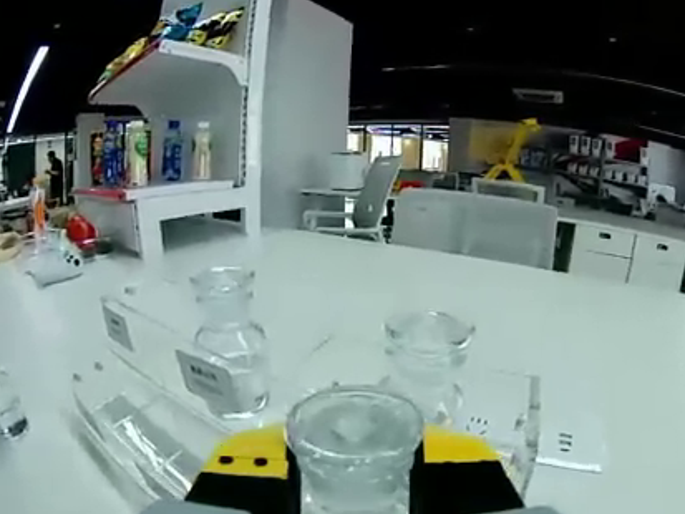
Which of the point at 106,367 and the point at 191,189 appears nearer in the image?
the point at 106,367

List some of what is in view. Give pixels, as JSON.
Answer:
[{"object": "clear glass reagent bottle", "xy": [355, 478]}, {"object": "clear acrylic reagent rack", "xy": [150, 415]}]

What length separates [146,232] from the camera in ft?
2.428

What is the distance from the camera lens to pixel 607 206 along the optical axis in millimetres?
3953

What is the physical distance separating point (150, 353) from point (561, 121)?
5723 millimetres

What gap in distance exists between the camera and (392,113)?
16.678ft

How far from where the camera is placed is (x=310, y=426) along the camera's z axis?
0.287ft

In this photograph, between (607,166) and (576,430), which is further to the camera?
(607,166)

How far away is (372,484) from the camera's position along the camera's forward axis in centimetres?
7.9

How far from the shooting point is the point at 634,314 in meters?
0.464

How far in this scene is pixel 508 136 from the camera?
6.891 ft

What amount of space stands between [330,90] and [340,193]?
4.162 feet

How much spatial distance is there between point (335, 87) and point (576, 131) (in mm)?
3617

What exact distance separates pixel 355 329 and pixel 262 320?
0.132 metres

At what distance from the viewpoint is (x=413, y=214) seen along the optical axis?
952 mm

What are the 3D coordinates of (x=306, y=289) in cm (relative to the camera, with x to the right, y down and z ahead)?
(-6.3, 5.6, 60.0)

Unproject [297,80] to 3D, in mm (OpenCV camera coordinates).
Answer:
(-395, -1503, 2691)

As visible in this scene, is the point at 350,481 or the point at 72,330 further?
the point at 72,330
